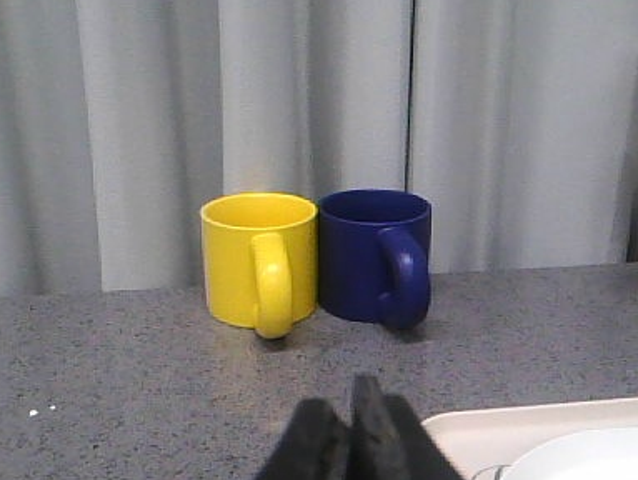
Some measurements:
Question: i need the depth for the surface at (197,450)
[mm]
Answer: roughly 467 mm

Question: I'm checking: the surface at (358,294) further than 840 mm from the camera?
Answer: nope

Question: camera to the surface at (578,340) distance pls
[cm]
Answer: roughly 58.4 cm

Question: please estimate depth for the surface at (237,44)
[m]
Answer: roughly 0.632 m

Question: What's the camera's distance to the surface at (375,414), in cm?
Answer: roughly 11.0 cm

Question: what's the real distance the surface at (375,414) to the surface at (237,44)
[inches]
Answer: roughly 21.8 in

